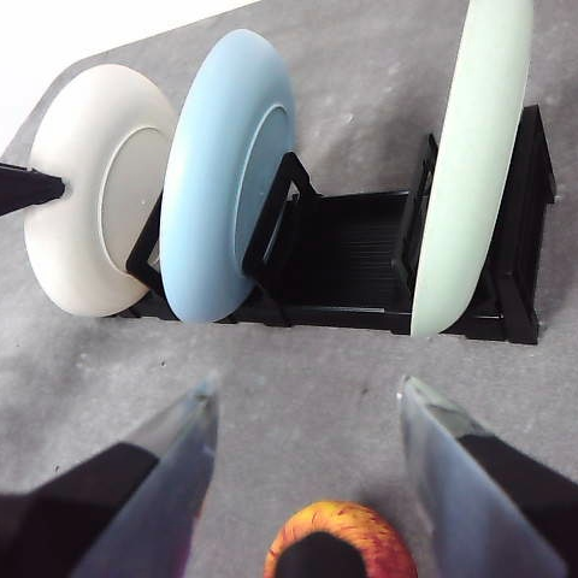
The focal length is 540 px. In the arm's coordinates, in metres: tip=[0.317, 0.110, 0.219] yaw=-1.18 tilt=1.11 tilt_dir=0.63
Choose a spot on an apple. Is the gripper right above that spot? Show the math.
Apple: at (387, 544)
Where the gripper would land: (477, 574)
Error right in the picture ≈ -0.033 m
Error up in the picture ≈ 0.007 m
Picture right, in the arm's axes = (cos(yaw), sin(yaw)) = (cos(-1.18), sin(-1.18)) = (0.381, -0.925)
Picture up, in the arm's axes = (-sin(yaw), cos(yaw)) = (0.925, 0.381)
Move = error right × picture right + error up × picture up = -0.033 × (0.381, -0.925) + 0.007 × (0.925, 0.381) = (-0.006, 0.033) m
New position = tip + move = (0.317, 0.110) + (-0.006, 0.033) = (0.311, 0.143) m
Length of the move = √((-0.006)² + 0.033²) = 0.034 m
Lined up (within 0.02 m)? 0.034 ≥ 0.02, so no
